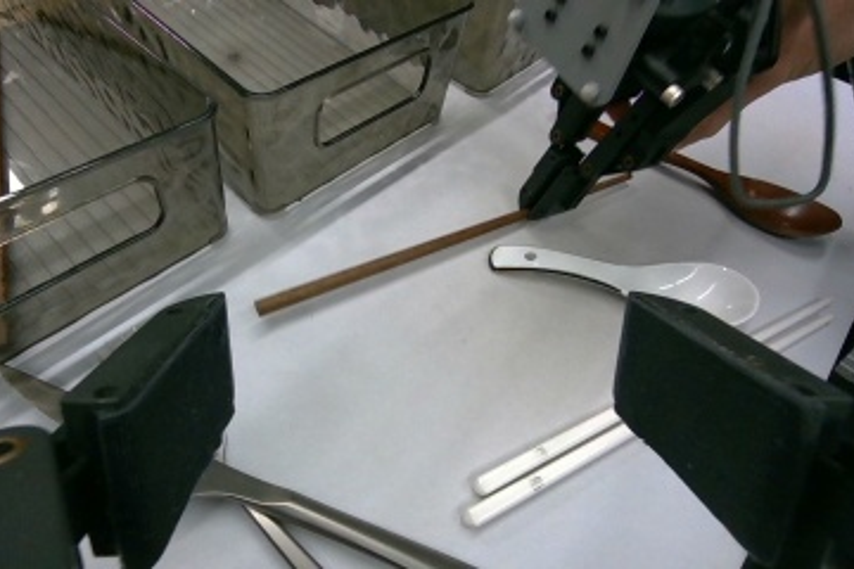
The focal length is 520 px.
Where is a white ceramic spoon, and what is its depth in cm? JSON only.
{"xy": [708, 285], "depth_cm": 26.6}
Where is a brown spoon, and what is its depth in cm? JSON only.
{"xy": [807, 219], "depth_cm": 31.1}
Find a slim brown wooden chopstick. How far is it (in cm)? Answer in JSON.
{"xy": [323, 285], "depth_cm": 24.8}
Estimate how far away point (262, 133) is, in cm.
23.0
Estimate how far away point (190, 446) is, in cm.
7.9
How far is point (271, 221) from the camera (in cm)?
27.5
